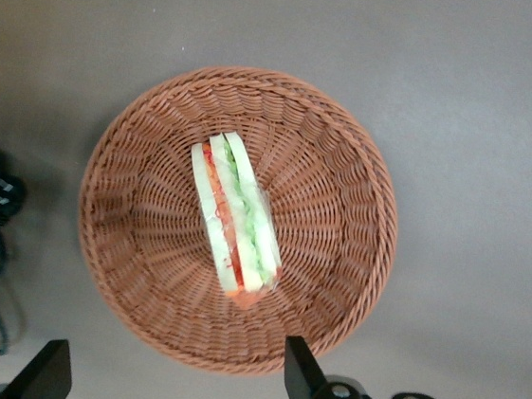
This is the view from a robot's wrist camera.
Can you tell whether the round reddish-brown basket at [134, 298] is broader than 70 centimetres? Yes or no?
no
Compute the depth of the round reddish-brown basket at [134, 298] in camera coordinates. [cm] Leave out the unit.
38.5
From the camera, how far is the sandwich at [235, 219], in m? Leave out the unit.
0.289
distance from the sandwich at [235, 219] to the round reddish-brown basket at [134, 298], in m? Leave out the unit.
0.165
